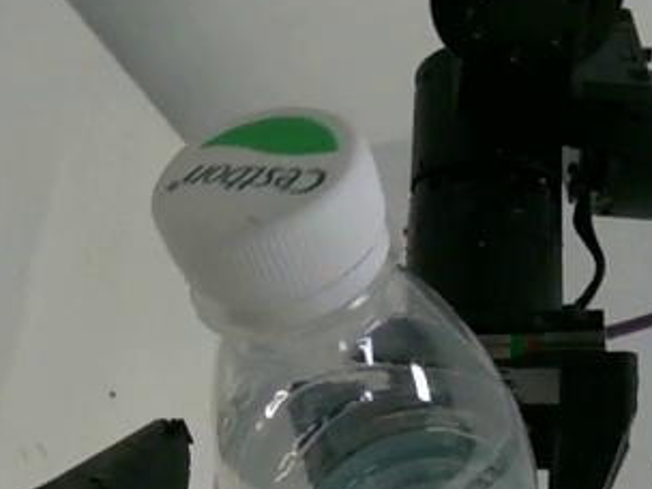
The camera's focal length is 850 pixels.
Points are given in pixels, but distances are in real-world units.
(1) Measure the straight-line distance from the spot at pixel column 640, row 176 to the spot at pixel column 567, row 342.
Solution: around 0.085 m
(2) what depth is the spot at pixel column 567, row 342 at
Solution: around 0.237 m
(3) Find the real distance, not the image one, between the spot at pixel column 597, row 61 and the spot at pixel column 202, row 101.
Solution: around 0.690 m
